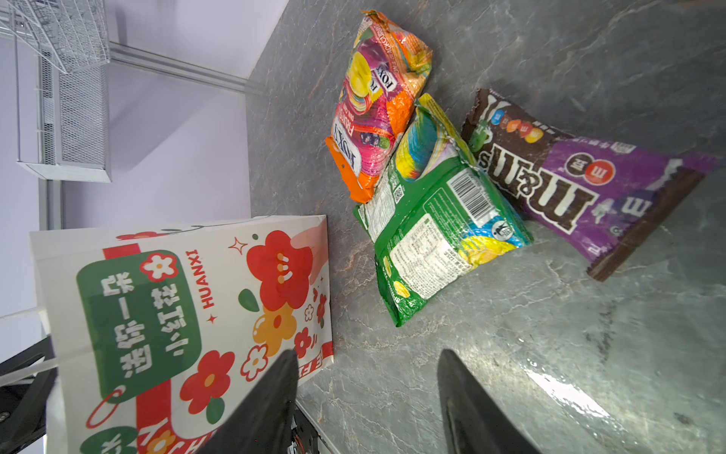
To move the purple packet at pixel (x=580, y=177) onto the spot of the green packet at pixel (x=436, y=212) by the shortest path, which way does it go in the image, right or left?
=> left
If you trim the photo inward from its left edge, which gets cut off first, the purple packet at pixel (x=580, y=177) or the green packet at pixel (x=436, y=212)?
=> the green packet
